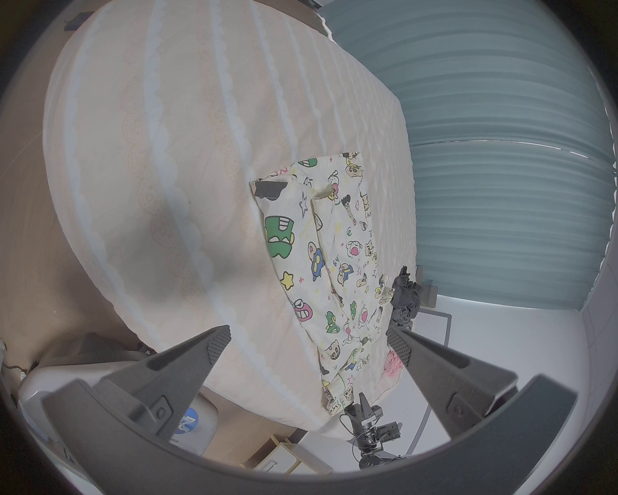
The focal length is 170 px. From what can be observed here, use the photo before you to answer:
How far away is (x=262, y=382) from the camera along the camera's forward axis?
0.621ft

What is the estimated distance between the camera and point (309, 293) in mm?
228

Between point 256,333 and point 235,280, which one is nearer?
point 235,280

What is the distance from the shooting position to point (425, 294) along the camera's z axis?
170.8 centimetres

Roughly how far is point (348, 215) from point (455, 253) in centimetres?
177.4

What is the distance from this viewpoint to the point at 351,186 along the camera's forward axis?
31.1cm

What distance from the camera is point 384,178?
1.640 ft

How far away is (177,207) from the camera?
11.2 cm

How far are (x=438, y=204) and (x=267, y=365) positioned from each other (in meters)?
1.722

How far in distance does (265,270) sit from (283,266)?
22 mm

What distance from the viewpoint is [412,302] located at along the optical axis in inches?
30.14

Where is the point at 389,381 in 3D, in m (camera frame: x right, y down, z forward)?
(0.549, 0.906, 0.866)

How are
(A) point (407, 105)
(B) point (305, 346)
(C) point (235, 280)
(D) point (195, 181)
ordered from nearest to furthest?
(D) point (195, 181)
(C) point (235, 280)
(B) point (305, 346)
(A) point (407, 105)

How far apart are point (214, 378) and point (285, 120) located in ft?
1.066

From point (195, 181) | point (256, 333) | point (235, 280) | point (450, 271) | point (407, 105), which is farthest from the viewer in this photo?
point (450, 271)

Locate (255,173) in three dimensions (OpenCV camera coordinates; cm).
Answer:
(-5.6, -7.8, 16.5)

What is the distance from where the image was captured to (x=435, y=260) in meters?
1.554

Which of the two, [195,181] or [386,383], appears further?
[386,383]

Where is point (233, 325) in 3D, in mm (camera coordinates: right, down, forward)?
(-79, 82, 158)

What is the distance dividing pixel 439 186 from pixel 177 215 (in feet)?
5.629

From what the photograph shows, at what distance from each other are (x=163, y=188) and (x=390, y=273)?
28.11 inches

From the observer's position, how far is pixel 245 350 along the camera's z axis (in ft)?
0.554

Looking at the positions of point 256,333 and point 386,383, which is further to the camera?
point 386,383
